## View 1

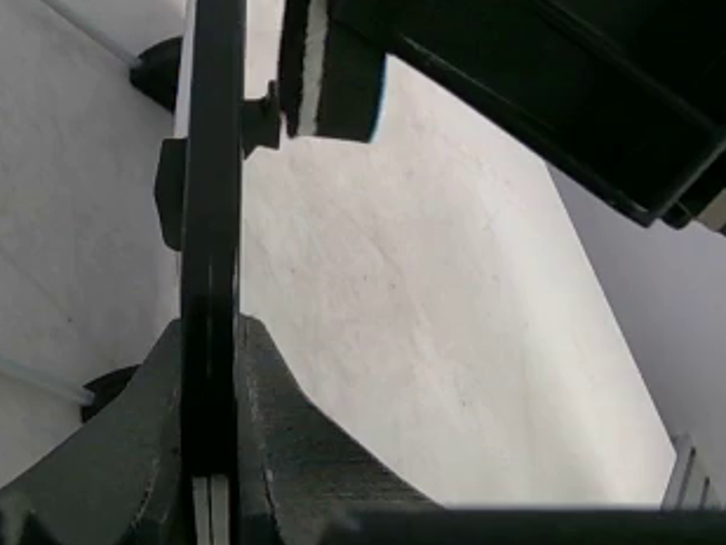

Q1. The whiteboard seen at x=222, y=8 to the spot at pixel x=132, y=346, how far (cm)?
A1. 20.6 centimeters

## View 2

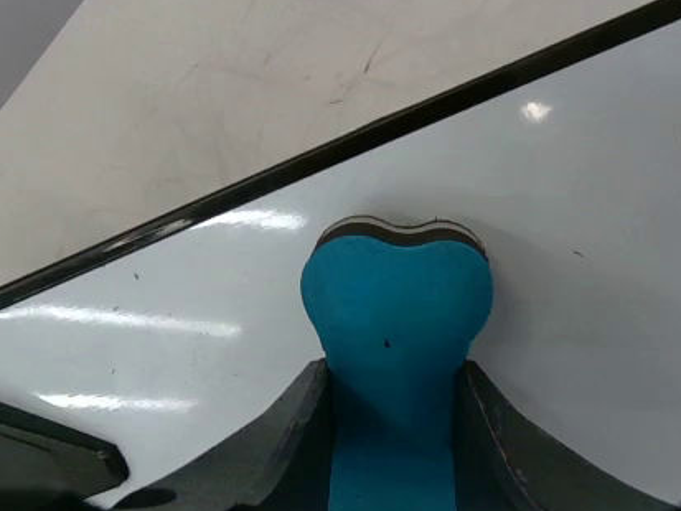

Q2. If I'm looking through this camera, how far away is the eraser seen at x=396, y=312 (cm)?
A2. 12.9 centimeters

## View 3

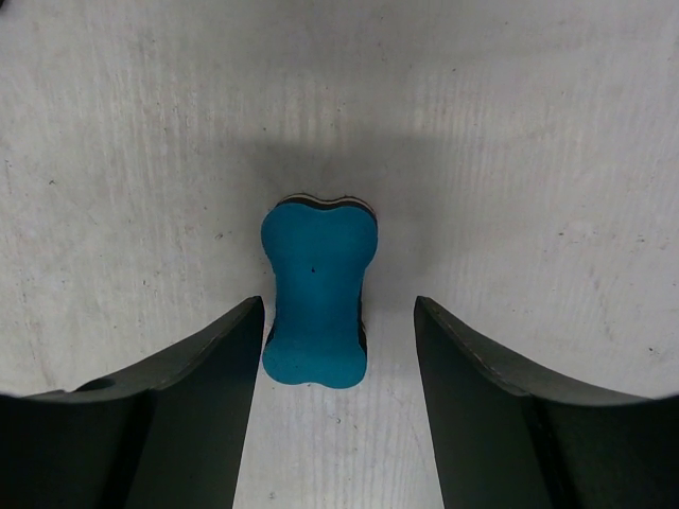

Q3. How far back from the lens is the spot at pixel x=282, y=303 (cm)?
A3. 14.6 centimeters

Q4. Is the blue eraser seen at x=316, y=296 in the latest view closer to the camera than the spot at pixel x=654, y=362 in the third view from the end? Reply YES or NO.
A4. YES

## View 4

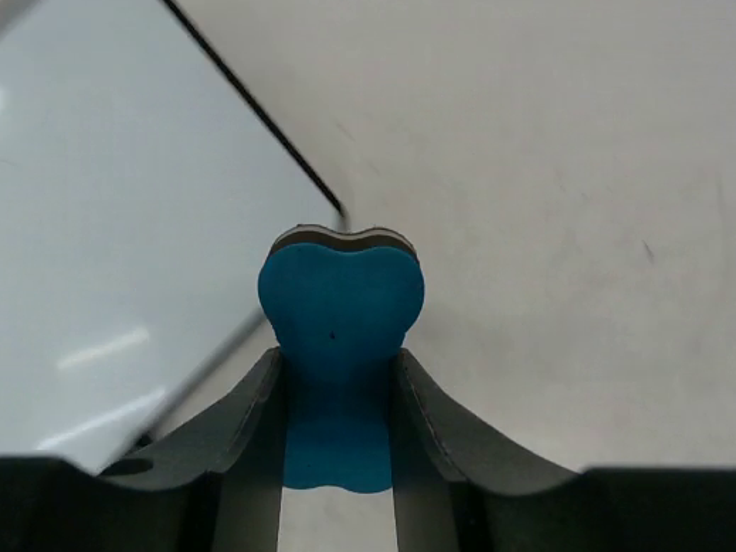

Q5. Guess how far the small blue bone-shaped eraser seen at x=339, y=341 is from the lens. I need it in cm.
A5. 13.5 centimeters

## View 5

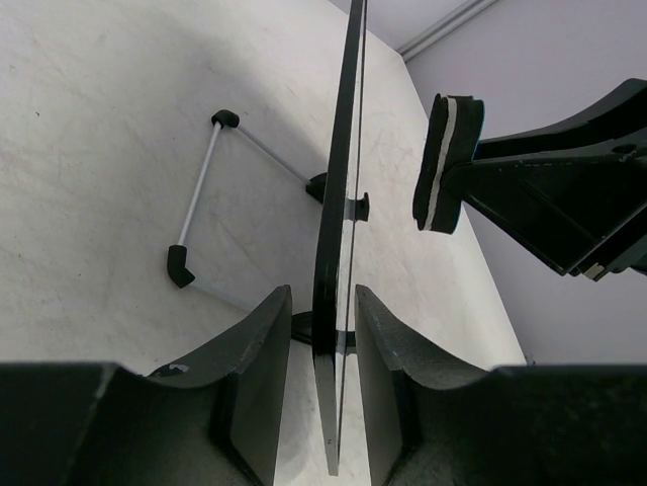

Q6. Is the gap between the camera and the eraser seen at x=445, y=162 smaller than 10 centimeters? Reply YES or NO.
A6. NO

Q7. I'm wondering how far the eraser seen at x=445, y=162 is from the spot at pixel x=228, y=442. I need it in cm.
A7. 17.3 centimeters

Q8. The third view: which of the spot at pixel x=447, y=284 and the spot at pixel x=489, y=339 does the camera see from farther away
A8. the spot at pixel x=447, y=284

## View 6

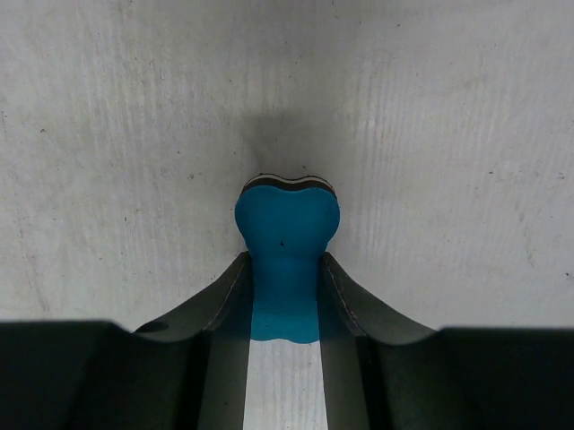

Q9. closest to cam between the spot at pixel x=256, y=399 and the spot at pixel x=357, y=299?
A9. the spot at pixel x=357, y=299

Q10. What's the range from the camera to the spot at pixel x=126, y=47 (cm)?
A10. 13.5 centimeters

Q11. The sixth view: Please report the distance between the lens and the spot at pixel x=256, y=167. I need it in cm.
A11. 15.0 centimeters

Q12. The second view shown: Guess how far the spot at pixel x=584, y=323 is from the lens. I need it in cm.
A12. 16.5 centimeters

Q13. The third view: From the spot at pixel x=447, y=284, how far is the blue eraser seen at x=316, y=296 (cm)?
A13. 5.3 centimeters

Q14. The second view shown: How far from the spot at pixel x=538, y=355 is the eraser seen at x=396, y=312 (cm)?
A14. 6.1 centimeters

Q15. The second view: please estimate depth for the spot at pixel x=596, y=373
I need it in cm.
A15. 16.9 centimeters

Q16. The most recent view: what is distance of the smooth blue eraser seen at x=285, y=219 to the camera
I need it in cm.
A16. 13.0 centimeters

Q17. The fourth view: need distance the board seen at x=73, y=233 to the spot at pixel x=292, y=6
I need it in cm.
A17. 26.9 centimeters

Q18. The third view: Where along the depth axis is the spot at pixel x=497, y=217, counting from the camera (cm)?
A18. 15.1 centimeters

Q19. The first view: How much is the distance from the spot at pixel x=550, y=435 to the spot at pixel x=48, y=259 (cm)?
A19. 40.5 centimeters

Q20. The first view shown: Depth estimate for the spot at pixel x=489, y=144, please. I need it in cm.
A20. 74.5 centimeters

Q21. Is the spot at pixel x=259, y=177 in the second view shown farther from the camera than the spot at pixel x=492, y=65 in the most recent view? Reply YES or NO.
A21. YES

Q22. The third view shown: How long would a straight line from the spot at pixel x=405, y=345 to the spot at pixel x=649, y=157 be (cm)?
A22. 11.1 centimeters

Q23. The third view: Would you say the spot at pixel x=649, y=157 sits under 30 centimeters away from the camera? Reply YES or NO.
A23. YES

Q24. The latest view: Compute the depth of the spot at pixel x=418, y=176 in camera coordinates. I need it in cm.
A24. 14.8 centimeters

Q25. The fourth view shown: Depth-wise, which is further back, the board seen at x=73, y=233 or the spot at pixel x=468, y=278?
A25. the spot at pixel x=468, y=278

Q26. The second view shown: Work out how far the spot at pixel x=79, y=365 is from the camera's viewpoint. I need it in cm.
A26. 19.4 centimeters

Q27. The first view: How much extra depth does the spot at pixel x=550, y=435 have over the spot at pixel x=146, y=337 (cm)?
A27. 29.6 centimeters

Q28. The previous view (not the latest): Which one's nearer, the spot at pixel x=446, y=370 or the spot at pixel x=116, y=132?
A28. the spot at pixel x=446, y=370

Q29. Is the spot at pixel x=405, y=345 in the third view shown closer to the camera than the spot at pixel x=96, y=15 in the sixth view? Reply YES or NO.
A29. NO

